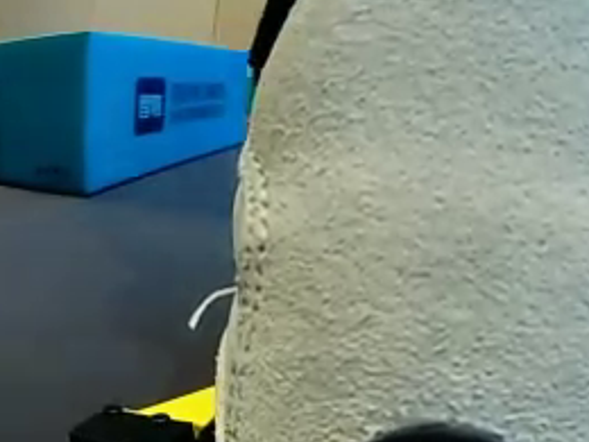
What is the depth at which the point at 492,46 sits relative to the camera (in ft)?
0.175

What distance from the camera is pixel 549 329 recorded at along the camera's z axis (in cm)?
5.0

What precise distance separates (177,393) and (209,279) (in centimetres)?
9.8

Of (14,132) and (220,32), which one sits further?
(220,32)

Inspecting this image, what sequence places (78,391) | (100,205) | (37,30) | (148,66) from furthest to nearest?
1. (37,30)
2. (148,66)
3. (100,205)
4. (78,391)

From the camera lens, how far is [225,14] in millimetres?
2732

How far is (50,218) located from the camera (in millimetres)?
342

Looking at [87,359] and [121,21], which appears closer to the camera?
[87,359]

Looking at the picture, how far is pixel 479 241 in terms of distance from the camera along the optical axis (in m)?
0.052

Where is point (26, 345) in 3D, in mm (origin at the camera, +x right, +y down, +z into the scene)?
(-117, 51, 176)

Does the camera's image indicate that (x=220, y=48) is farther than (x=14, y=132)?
Yes

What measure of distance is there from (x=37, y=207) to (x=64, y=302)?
0.192 metres

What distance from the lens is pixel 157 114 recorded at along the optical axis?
0.490 metres

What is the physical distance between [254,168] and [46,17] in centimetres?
244.3

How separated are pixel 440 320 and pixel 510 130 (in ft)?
0.080

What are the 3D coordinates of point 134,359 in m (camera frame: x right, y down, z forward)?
(-0.065, 0.053, 0.177)

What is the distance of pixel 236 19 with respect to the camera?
270.0cm

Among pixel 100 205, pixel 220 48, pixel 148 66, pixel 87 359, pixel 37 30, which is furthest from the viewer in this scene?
pixel 37 30

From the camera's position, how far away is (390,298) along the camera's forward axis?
55mm

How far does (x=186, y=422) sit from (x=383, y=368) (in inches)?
1.84

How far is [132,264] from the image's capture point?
0.269 metres

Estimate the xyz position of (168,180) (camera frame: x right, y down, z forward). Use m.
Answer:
(-0.130, -0.040, 0.479)

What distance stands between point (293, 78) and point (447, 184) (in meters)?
0.025
